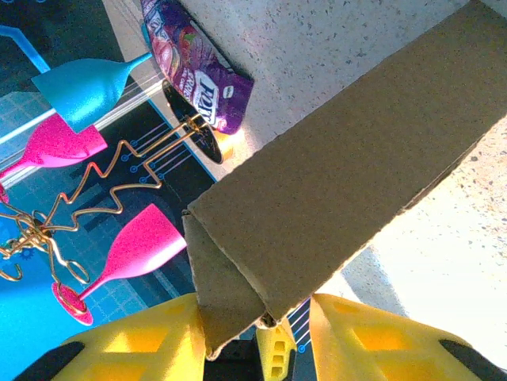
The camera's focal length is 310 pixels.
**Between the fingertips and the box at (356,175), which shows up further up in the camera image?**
The box at (356,175)

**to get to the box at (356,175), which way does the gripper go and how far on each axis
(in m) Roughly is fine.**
Right by 0.03 m, up by 0.04 m, forward by 0.01 m

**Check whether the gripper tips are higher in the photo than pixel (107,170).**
No

